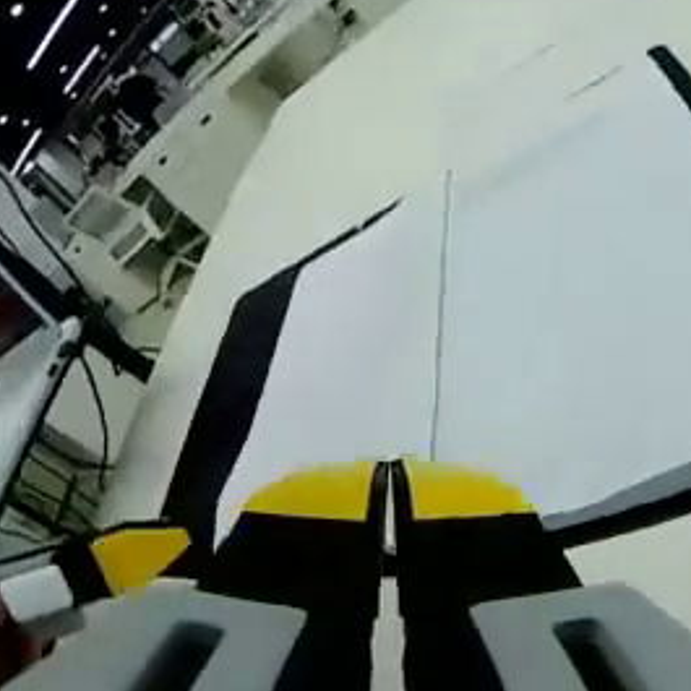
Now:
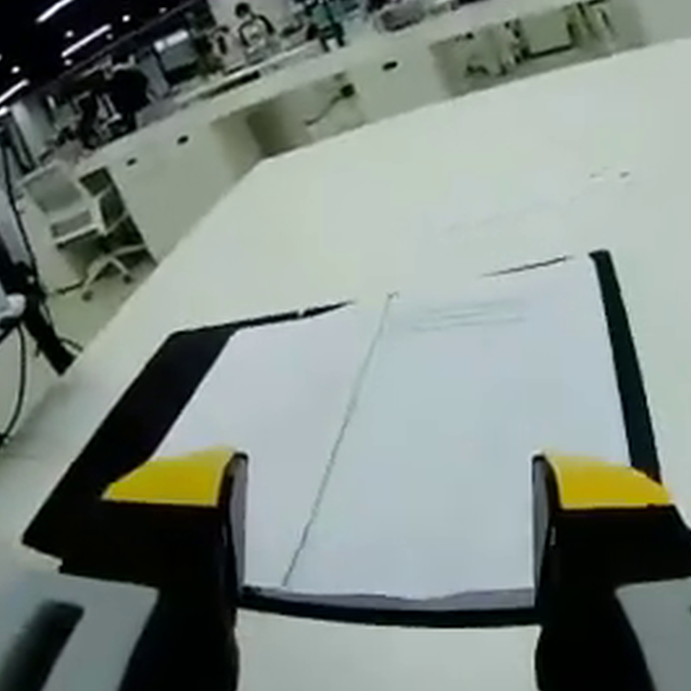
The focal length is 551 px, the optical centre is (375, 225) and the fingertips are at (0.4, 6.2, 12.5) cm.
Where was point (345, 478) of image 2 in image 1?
[459, 378]
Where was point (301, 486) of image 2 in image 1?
[417, 401]
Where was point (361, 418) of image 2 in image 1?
[456, 301]
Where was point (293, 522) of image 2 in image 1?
[417, 441]
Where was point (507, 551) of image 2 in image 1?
[667, 404]
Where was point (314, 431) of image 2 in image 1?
[412, 334]
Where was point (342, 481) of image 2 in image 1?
[457, 382]
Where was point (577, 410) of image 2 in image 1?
out of view
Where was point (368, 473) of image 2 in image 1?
[483, 363]
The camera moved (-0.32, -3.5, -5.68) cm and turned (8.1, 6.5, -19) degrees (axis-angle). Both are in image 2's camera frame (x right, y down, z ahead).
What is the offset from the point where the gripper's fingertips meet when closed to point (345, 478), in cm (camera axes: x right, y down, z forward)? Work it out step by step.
Match in image 1: (459, 378)
Lens distortion: too large to triangulate
Estimated depth ≈ 32.1 cm
Right of the camera ≈ -1.9 cm
Down from the camera ≈ 15.9 cm
Offset = (right, down, depth) - fingertips = (-1.9, 15.9, 32.1) - (0.4, 6.2, 12.5) = (-2.3, 9.7, 19.6) cm
Would the fingertips close on that exact spot? no
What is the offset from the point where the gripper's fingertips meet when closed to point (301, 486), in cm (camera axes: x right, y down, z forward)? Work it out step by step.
Match in image 1: (417, 401)
Lens distortion: too large to triangulate
Estimated depth ≈ 32.7 cm
Right of the camera ≈ -4.9 cm
Down from the camera ≈ 16.9 cm
Offset = (right, down, depth) - fingertips = (-4.9, 16.9, 32.7) - (0.4, 6.2, 12.5) = (-5.3, 10.7, 20.2) cm
Would the fingertips close on that exact spot? no
